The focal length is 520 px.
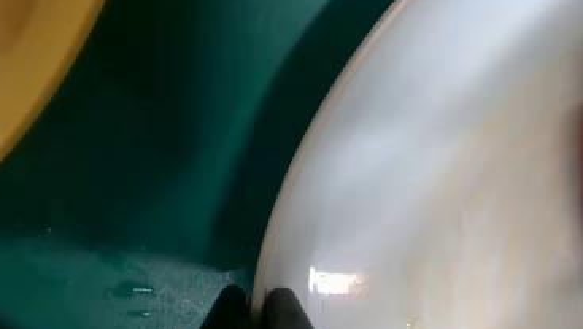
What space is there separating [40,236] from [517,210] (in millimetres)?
98

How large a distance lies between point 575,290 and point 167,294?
92 millimetres

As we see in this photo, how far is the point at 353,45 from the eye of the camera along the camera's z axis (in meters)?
0.096

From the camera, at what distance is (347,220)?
105 millimetres

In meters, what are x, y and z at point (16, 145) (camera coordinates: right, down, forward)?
(-0.050, -0.003, 0.091)

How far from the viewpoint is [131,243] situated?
10.2cm

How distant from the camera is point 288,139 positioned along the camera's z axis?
100 mm

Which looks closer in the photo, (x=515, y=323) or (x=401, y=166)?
(x=401, y=166)

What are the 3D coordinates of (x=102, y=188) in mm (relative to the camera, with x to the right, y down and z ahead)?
(-36, 5, 97)

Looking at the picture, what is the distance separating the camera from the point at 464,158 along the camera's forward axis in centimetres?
10.6

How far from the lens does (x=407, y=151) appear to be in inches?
4.02

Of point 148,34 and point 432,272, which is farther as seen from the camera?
point 432,272

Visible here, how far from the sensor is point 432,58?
9.6cm

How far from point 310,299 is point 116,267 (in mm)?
40

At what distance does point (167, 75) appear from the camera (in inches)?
3.61

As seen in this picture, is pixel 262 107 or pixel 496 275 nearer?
pixel 262 107

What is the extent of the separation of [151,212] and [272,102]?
3.2 cm

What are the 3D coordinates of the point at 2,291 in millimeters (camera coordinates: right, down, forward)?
(-58, 25, 101)

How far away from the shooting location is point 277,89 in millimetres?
96

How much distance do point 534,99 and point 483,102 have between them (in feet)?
0.037

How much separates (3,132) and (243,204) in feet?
0.152
